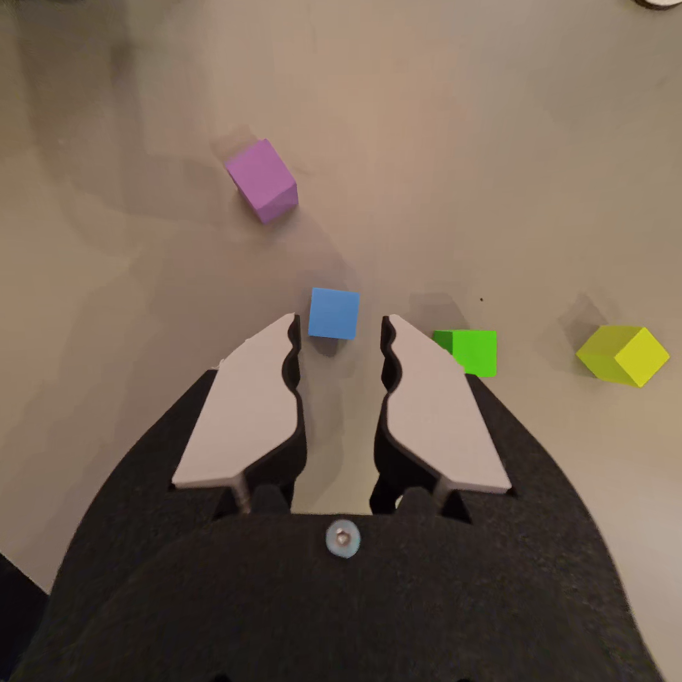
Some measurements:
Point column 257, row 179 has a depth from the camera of 14 cm.
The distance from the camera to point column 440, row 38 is 17 cm.
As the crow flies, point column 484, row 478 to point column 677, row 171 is 27 cm.
